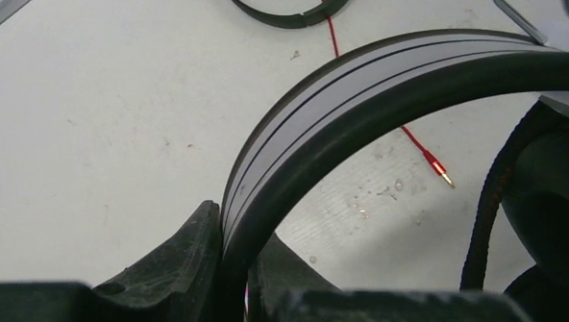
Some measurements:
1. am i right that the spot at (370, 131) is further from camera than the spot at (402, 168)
nope
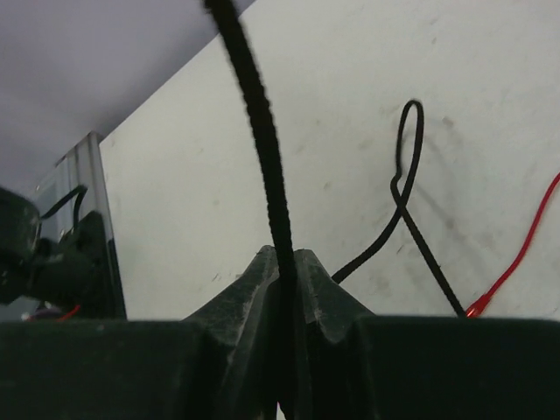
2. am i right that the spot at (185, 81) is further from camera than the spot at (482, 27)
yep
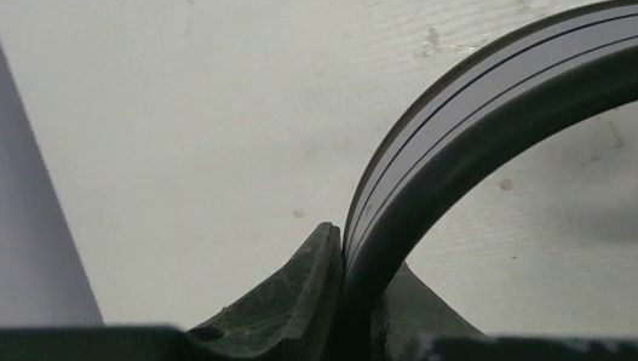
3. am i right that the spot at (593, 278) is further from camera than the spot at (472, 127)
yep
